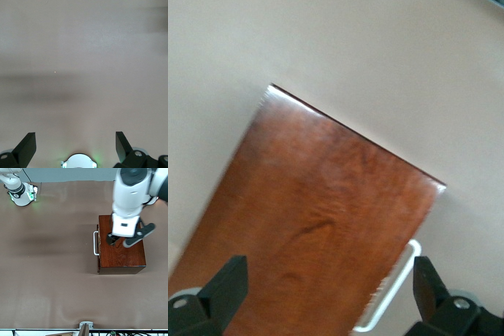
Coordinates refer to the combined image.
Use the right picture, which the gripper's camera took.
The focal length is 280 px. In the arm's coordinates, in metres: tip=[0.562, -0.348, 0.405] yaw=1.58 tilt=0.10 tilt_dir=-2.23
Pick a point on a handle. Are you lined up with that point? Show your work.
Handle: pixel (393, 291)
Spot straight below the gripper: (351, 208)
Error right in the image ≈ 0.057 m
Error up in the image ≈ -0.141 m
Image right, in the arm's axes = (cos(yaw), sin(yaw)) = (cos(1.58), sin(1.58)) = (-0.009, 1.000)
Image up, in the arm's axes = (-sin(yaw), cos(yaw)) = (-1.000, -0.009)
Move = error right × image right + error up × image up = 0.057 × (-0.009, 1.000) + (-0.141) × (-1.000, -0.009) = (0.140, 0.058) m
Target = tip + move = (0.562, -0.348) + (0.140, 0.058) = (0.702, -0.290) m
Length of the move = √(0.140² + 0.058²) = 0.152 m
Lined up (within 0.02 m)? 0.152 ≥ 0.02, so no
